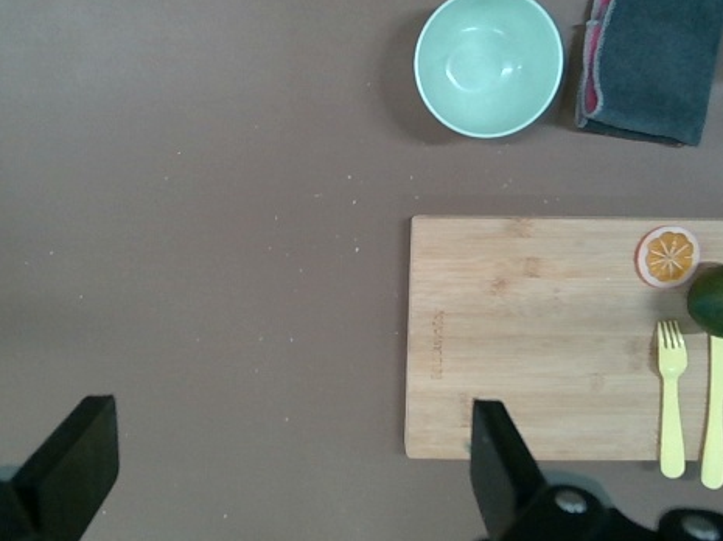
How much approach distance remains between the fingertips and the wooden cutting board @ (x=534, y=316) in cm? Reply in plain English. -> The wooden cutting board is 38.2 cm ahead.
Say whether the arm needs to shift left or right to align with the wooden cutting board. Reply in plain English. -> It's right for the wooden cutting board.
